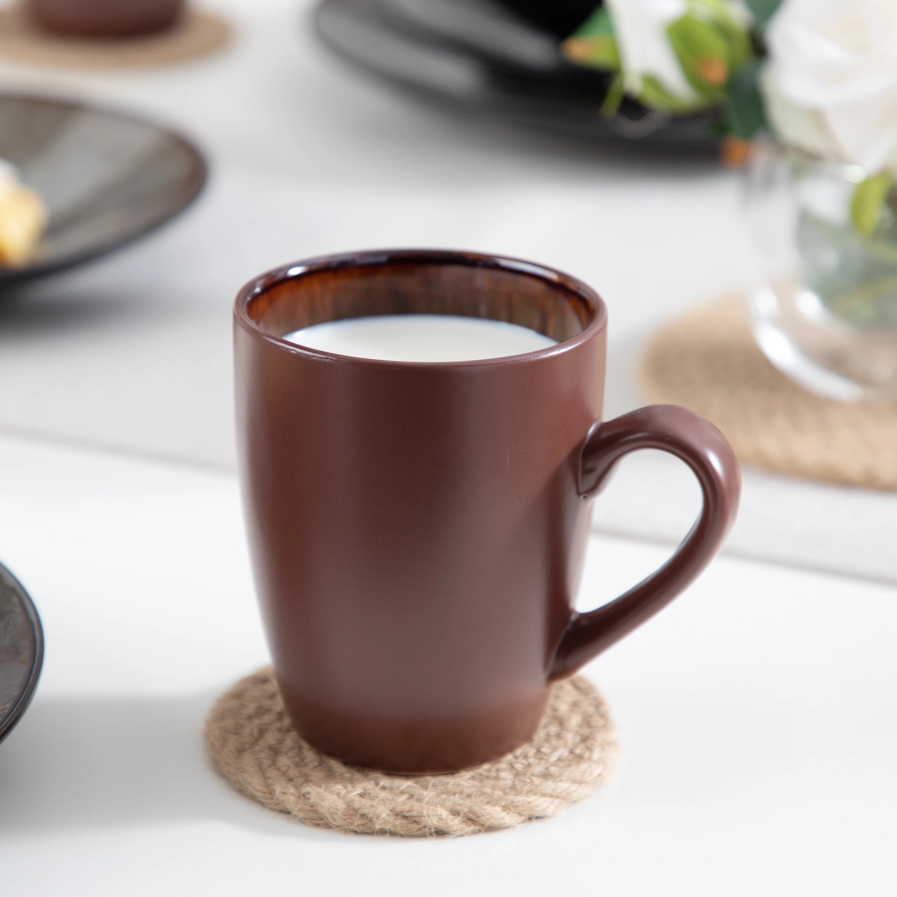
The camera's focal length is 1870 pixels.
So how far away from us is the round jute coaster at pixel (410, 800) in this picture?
about 0.44 metres
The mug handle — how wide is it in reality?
about 0.03 metres
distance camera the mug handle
about 0.43 metres
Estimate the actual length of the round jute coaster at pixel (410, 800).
about 0.09 metres
